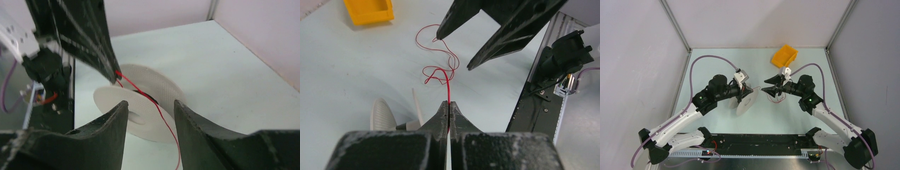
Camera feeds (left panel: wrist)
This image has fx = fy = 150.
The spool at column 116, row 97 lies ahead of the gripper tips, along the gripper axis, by 8.3 cm.
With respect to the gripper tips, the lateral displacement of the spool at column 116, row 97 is 6.4 cm to the left.
